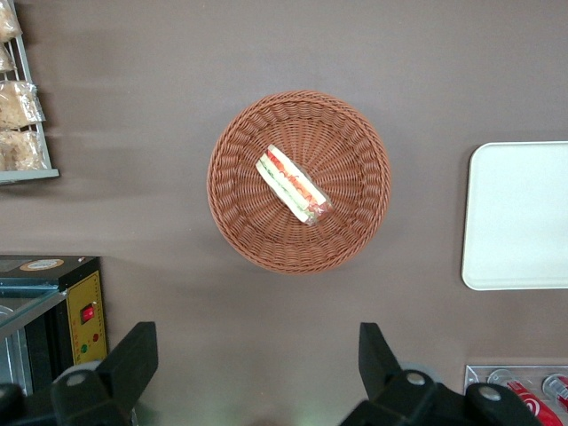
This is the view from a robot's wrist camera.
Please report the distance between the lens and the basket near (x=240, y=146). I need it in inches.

22.5 in

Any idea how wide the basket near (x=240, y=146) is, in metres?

0.291 m

